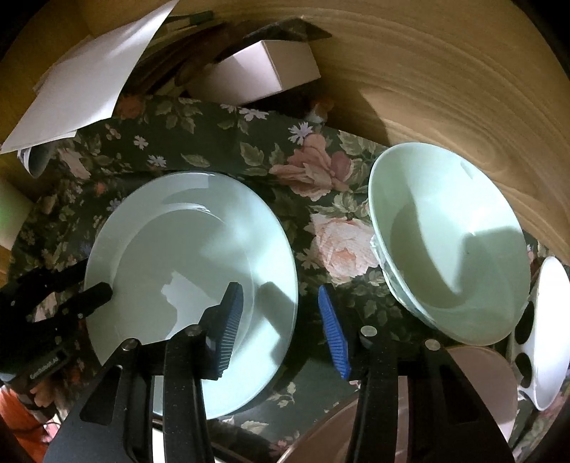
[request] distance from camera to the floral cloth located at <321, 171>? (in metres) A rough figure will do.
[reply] ~0.14 m.
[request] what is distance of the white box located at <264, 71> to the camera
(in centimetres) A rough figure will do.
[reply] ~9 cm.
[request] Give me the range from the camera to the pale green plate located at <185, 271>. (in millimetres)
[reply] ~147 mm.
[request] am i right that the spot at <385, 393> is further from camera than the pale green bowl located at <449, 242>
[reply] No.
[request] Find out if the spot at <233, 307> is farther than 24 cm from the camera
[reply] No.
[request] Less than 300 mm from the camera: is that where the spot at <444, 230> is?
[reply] Yes.
